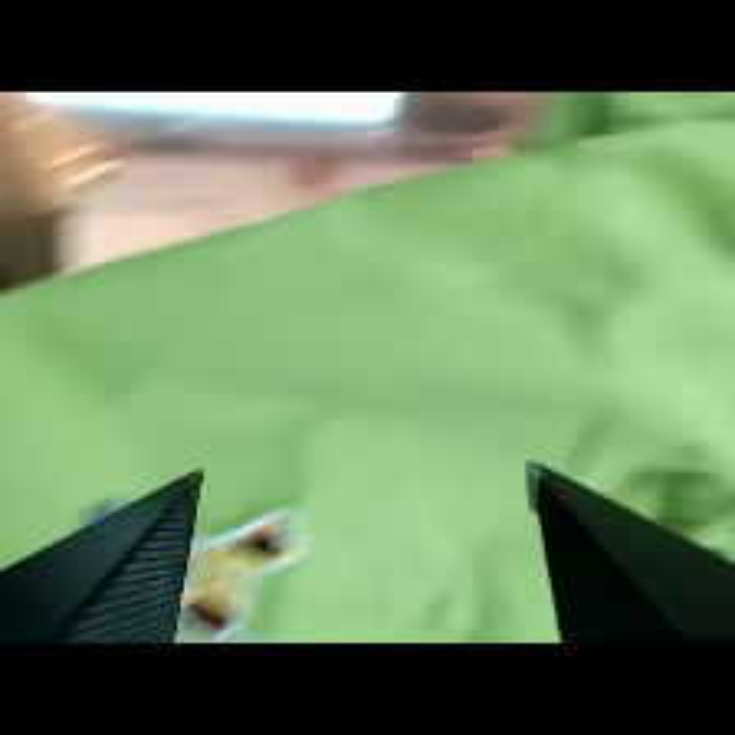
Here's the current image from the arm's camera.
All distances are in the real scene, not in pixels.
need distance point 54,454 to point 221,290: Around 3.5 inches
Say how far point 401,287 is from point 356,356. Around 1.4 inches
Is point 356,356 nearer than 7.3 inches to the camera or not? Nope
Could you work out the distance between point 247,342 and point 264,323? Around 0.4 inches
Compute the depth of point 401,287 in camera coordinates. Around 13.4 inches
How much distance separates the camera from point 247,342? Around 12.4 inches
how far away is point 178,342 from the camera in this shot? Around 12.0 inches
